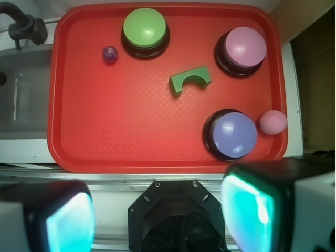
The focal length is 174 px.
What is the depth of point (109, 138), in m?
0.301
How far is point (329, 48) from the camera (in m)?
0.248
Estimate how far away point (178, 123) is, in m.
0.305
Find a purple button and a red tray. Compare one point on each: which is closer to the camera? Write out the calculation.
Purple button: at (235, 134), depth ≈ 26.5 cm
Red tray: at (132, 142), depth ≈ 30.2 cm
Comparison: 26.5 < 30.2
Closer: purple button
